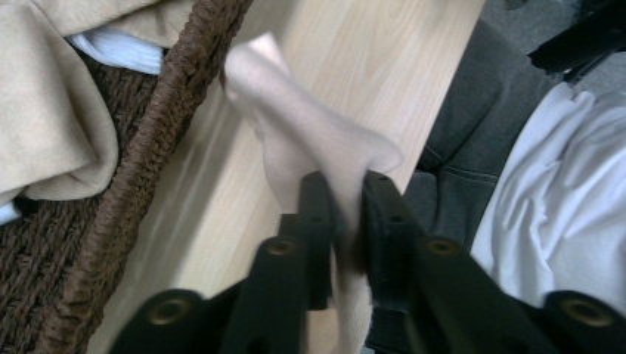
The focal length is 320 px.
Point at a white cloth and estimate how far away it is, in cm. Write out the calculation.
Position in the image: (115, 47)
Edge pixels: (110, 65), (119, 31)
Apparent size = √((119 - 110)² + (65 - 31)²) = 35 px
Physical size ≈ 2.0 cm
Depth = focal length × physical size / apparent size = 320 × 2.0 / 35 = 18.3 cm
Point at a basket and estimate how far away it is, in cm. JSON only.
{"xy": [65, 247], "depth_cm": 19.0}
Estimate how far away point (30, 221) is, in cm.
18.5
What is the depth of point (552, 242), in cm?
30.3
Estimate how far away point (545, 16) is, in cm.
106.2
